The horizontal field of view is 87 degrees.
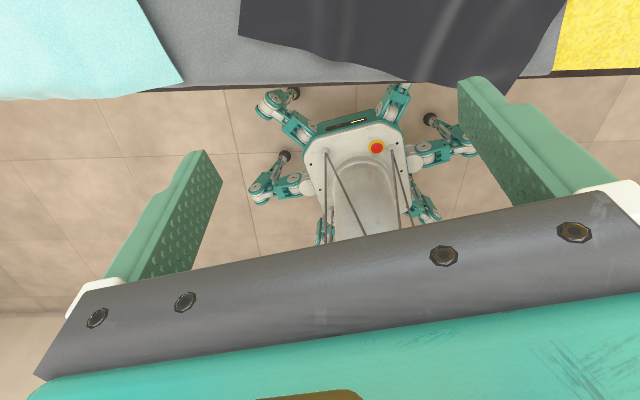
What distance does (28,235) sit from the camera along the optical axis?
1591mm

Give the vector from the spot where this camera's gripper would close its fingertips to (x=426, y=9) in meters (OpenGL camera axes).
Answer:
(0.099, 0.154, -0.174)

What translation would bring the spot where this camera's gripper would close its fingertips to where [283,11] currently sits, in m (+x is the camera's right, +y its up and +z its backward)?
(-0.040, 0.158, -0.184)

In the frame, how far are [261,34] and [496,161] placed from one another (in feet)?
1.009

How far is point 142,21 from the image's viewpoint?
0.326m

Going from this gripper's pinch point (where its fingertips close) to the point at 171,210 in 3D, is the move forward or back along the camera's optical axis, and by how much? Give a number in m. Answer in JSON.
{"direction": "back", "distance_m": 0.029}

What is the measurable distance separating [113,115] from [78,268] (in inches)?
39.24

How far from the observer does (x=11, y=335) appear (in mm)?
1895

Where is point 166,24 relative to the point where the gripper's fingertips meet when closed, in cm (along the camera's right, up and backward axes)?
(-15.9, 15.0, -19.2)

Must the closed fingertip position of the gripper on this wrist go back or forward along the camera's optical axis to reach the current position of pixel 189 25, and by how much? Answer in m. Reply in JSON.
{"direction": "forward", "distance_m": 0.191}

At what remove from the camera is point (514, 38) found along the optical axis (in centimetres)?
35.0

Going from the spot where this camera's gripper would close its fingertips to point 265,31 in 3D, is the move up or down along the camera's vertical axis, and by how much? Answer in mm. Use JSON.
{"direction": "up", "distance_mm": 144}

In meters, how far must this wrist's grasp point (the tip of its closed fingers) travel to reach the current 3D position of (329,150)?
0.825

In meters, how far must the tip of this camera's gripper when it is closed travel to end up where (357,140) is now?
0.821

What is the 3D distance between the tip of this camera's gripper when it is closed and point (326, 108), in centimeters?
108.0

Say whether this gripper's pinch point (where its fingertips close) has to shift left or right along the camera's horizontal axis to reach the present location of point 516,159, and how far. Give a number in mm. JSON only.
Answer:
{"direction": "right", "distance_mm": 52}

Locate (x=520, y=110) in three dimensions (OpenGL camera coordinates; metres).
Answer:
(0.063, 0.028, -0.106)

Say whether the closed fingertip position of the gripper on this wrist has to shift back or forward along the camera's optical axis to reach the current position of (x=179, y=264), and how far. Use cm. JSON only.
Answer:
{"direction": "back", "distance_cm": 3.2}

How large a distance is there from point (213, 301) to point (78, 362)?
27 mm

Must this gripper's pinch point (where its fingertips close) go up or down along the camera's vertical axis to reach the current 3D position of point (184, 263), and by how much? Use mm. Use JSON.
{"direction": "down", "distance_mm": 51}
